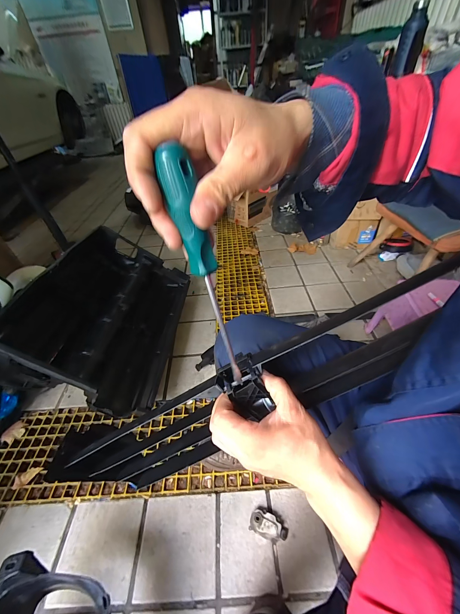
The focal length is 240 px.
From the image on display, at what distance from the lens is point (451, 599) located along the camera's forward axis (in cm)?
19.0

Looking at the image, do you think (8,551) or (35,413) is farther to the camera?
(35,413)

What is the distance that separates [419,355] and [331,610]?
31.7 centimetres

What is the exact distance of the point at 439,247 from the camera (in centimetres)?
93.6

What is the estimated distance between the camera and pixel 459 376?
0.700 feet

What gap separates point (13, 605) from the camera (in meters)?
0.481

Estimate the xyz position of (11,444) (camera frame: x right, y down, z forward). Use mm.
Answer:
(-785, 494, 876)

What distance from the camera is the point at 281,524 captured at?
2.175 ft

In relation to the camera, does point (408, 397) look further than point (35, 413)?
No

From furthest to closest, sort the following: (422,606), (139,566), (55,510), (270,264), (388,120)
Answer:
(270,264) > (55,510) > (139,566) > (388,120) > (422,606)

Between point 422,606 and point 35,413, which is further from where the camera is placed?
point 35,413

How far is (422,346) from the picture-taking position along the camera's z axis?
0.247 m

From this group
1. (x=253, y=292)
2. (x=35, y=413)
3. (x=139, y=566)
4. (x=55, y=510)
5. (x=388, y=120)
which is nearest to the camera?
(x=388, y=120)

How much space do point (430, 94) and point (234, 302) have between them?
1135 millimetres

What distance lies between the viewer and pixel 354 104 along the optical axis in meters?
0.219

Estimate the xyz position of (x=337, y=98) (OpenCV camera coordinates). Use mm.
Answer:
(96, -186, 216)

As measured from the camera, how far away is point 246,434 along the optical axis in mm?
260

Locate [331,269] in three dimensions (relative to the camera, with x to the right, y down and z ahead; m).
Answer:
(0.609, -0.224, 1.451)

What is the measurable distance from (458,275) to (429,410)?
1.146 metres

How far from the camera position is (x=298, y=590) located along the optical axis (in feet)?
1.895

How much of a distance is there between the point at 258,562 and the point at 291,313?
93.1cm

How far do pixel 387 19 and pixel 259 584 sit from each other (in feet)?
9.785

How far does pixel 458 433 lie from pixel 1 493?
3.808 ft
